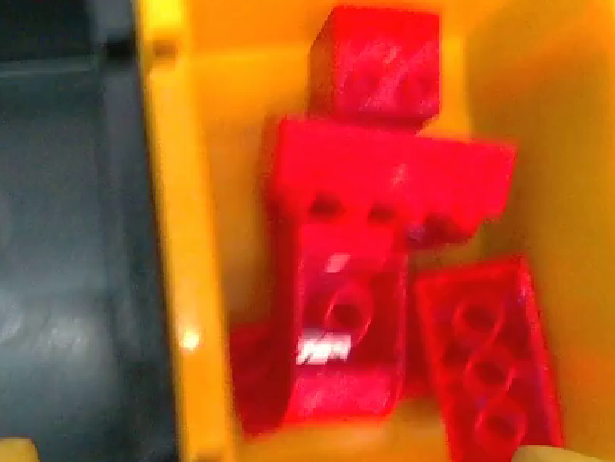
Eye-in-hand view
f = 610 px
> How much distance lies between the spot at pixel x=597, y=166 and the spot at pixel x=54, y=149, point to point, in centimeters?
Around 16.1 centimeters.
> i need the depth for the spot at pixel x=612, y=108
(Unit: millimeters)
153 millimeters from the camera.
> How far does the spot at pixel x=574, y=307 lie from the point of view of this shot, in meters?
The camera is 0.175 meters from the spot at pixel x=574, y=307.
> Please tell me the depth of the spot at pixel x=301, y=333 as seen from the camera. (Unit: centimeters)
That's 15.6 centimeters.
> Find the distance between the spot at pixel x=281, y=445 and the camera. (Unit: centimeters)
Estimated at 20.1 centimeters.
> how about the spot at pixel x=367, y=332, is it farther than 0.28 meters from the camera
no
